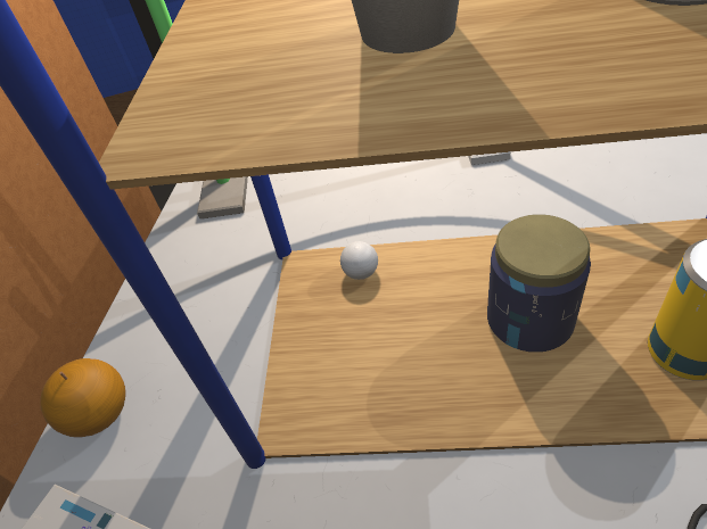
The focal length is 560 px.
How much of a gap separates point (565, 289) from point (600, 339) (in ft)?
0.348

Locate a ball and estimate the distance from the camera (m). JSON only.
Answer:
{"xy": [359, 261], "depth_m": 0.608}

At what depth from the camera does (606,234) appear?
0.636m

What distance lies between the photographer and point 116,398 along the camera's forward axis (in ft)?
1.750

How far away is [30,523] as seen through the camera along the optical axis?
423 millimetres

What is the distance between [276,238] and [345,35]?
1.104ft

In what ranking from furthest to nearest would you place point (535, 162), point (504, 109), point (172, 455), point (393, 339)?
1. point (535, 162)
2. point (393, 339)
3. point (172, 455)
4. point (504, 109)

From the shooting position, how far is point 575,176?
716 mm

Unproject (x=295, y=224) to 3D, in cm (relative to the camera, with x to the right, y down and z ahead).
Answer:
(-7.5, -5.1, 72.4)

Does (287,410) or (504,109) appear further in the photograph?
(287,410)

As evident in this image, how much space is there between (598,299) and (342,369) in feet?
0.894

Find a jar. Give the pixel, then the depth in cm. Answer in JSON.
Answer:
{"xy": [537, 282], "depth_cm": 47.1}

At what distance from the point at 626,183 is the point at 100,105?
836 millimetres

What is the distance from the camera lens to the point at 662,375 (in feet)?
1.677

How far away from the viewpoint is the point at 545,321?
502mm

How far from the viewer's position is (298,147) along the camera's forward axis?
0.276 metres

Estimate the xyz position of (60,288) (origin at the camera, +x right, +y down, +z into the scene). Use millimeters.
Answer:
(-455, 37, 874)

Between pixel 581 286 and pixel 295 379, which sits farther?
pixel 295 379

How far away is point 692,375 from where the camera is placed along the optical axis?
1.625ft
